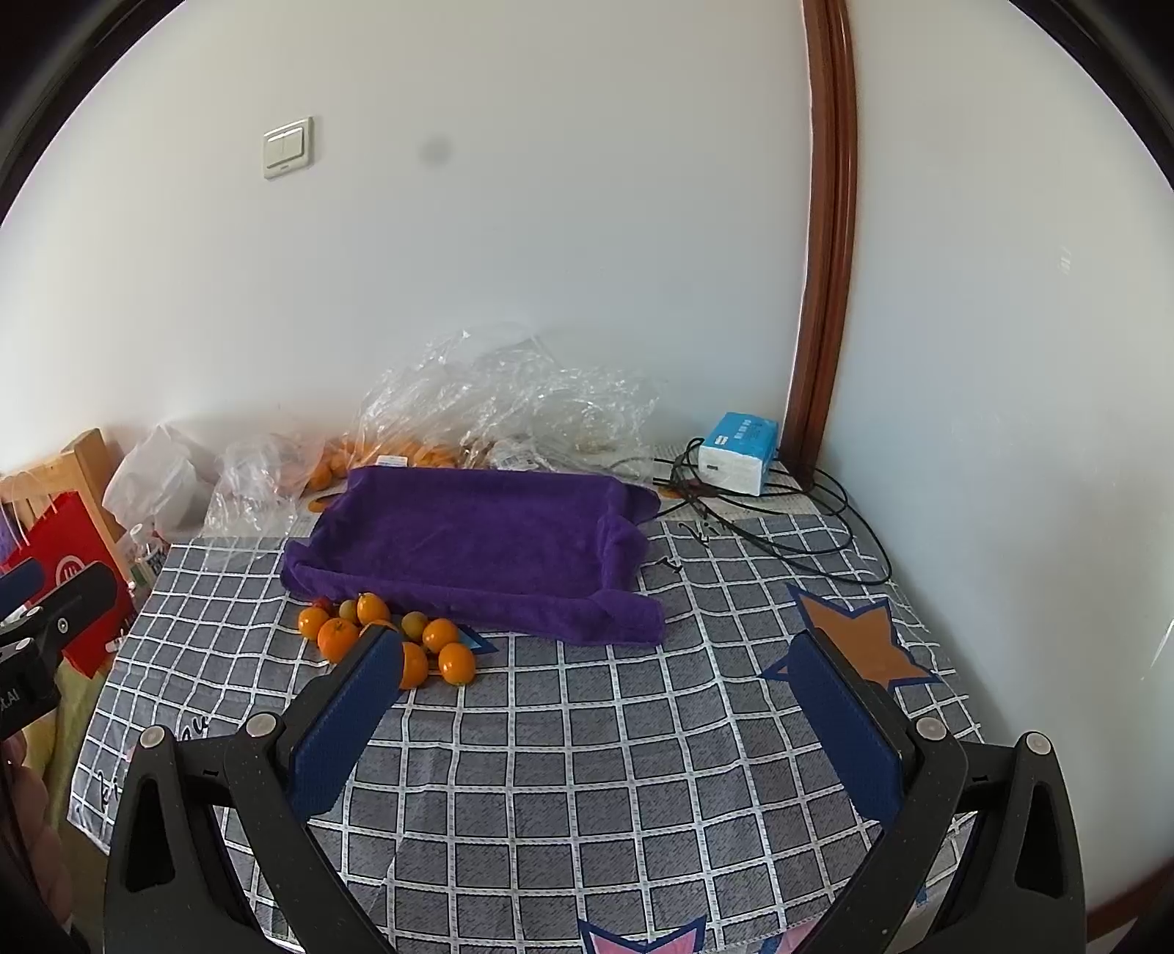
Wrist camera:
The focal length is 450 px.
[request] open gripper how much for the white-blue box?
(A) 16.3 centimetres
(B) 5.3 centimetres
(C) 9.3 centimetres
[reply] C
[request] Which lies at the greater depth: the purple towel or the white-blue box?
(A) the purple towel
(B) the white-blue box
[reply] B
